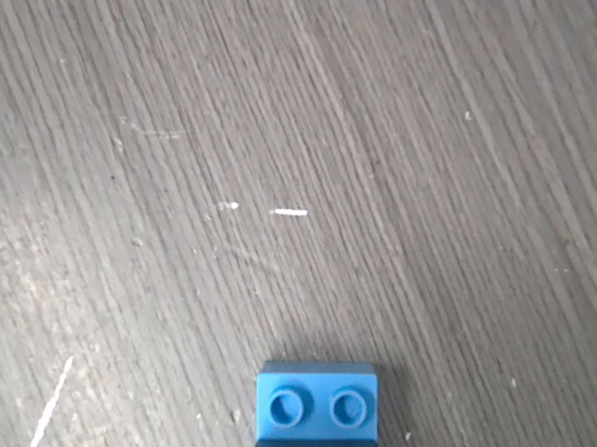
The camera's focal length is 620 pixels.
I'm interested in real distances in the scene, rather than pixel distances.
Pixel (35, 305) lies at a distance from pixel (85, 138) of about 48 mm.
Seen from the camera, pixel (177, 444) lies at a depth of 179 mm.
From the viewpoint of this photo, pixel (35, 305) is 184 mm away.
The estimated distance from pixel (135, 4) to pixel (213, 68) is 29 mm.
The distance of pixel (338, 78) from pixel (177, 444) is about 109 mm.
The depth of pixel (338, 78) is 183 mm.
Pixel (537, 193) appears at a camera distance of 178 mm.
The camera's distance to pixel (135, 4) comes out to 188 mm.
